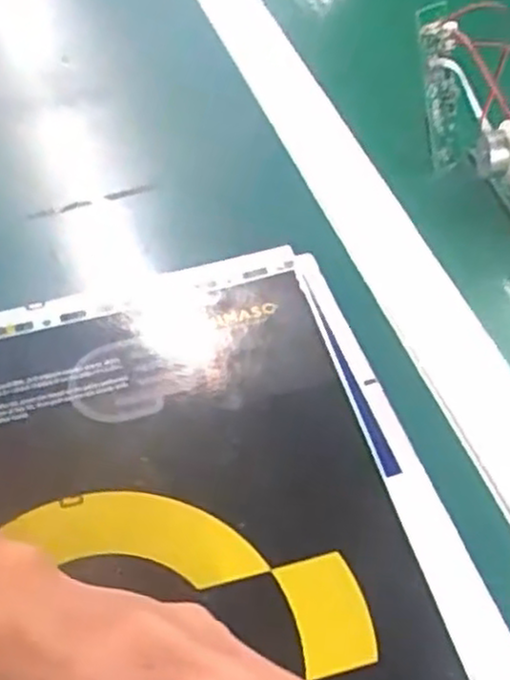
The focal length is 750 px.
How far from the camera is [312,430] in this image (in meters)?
0.33

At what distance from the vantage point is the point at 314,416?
332mm

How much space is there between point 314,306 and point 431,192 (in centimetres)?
14.5

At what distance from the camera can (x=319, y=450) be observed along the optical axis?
0.33 m

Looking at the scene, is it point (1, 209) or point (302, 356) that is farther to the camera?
point (1, 209)

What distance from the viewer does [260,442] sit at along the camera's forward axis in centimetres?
33.2

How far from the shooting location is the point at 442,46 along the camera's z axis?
1.363ft

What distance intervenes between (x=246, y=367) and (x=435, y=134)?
0.612ft

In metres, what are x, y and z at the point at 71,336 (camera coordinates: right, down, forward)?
(-0.090, -0.001, 0.365)

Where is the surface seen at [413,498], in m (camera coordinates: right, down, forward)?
(0.065, 0.066, 0.307)

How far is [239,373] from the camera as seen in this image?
34.6cm

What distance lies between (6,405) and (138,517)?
84 mm

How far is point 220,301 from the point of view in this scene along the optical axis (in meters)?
0.37

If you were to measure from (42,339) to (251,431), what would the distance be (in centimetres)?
11.4

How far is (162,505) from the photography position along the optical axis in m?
0.30

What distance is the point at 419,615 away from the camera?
0.913 feet

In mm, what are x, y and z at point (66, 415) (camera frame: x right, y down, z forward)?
(-88, 36, 340)

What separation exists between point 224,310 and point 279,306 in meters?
0.03

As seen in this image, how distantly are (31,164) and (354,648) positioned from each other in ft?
2.21
